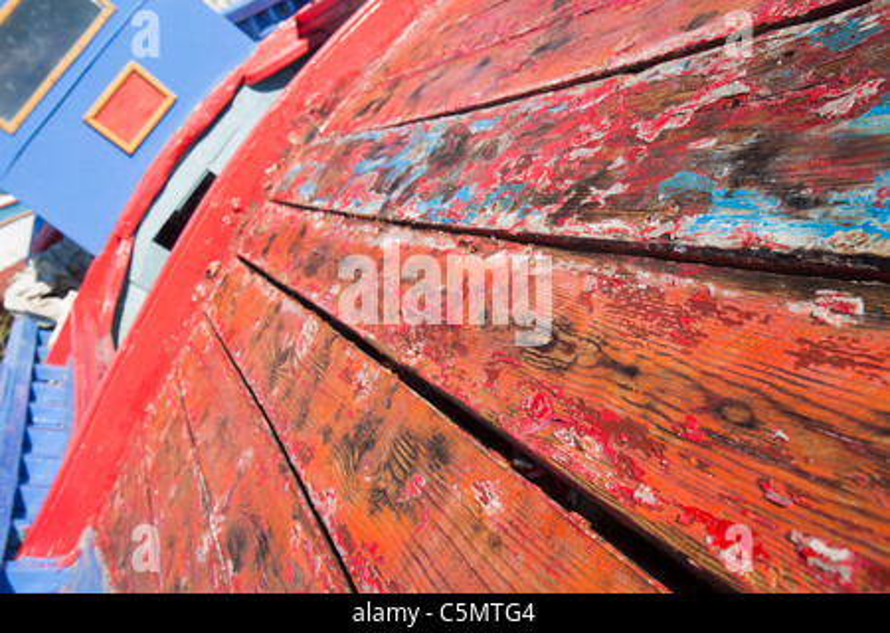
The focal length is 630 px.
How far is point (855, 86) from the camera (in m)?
0.61
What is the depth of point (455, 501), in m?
0.76
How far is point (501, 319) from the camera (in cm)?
81.1
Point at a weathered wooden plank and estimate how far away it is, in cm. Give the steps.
Pixel: (400, 467)
Endpoints: (210, 313), (649, 590)
Size in pixels = √((649 − 210)² + (590 − 313)²) = 519 px
True size ≈ 70.0 cm
Depth = focal length × true size / size in pixels = 630 × 70.0 / 519 = 85.0 cm
